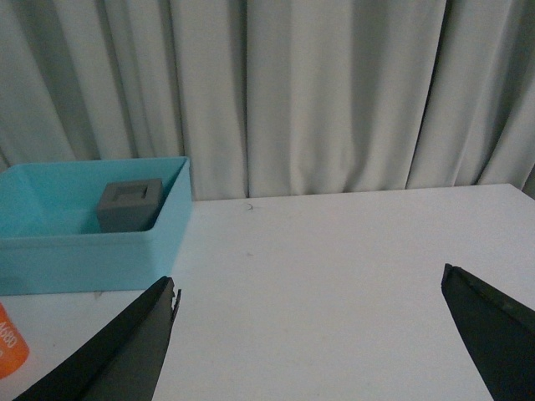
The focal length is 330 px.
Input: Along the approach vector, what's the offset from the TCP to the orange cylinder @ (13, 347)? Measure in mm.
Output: 147 mm
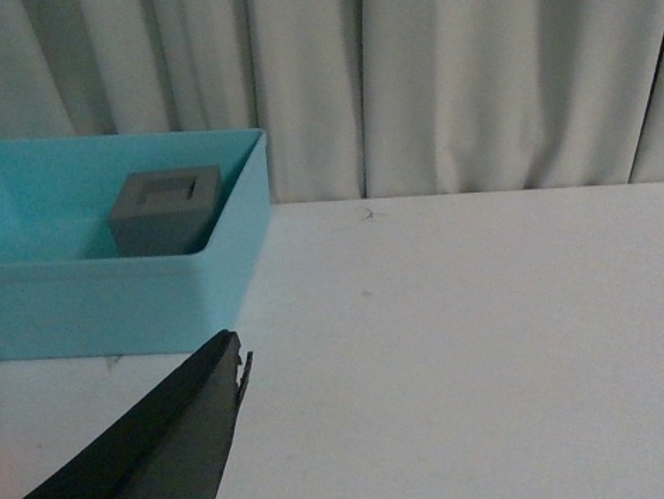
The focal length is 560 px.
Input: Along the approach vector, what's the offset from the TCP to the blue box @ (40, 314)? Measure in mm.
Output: 256 mm
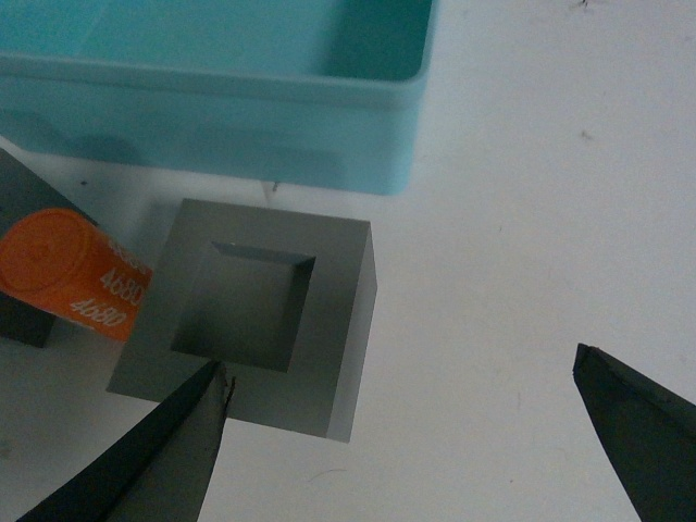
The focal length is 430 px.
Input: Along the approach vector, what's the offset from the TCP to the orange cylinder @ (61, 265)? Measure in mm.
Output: 83 mm
